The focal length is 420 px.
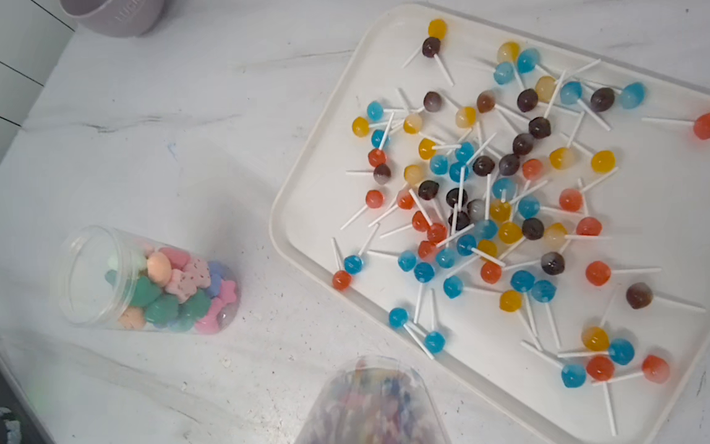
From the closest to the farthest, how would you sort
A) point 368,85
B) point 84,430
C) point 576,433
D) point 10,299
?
point 576,433 → point 368,85 → point 84,430 → point 10,299

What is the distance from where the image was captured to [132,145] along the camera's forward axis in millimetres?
470

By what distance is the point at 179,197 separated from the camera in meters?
0.424

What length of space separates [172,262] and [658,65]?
1.193 feet

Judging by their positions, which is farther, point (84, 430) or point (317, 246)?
point (84, 430)

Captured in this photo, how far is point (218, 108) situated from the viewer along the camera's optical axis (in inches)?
17.10

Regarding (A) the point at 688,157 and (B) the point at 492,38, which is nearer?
(A) the point at 688,157

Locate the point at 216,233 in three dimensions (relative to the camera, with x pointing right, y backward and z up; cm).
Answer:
(-12.9, -39.5, -1.2)

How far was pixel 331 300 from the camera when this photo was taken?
0.332m

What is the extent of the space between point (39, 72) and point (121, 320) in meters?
0.467

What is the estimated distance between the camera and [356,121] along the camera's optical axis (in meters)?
0.349

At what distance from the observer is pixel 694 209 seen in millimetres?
251

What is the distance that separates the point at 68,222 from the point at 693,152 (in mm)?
578

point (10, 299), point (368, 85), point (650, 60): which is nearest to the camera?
point (650, 60)

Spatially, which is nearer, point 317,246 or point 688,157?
point 688,157

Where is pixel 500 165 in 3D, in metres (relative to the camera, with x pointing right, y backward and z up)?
(0.103, -0.296, 0.036)

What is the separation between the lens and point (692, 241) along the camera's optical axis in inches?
9.72

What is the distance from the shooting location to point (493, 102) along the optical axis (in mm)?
312

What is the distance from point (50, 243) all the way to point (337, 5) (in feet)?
1.298

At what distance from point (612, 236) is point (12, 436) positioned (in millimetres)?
560

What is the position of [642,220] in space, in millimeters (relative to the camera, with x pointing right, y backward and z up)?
(183, -260, 0)

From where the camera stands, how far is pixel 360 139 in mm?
357

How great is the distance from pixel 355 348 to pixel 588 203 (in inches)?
7.51
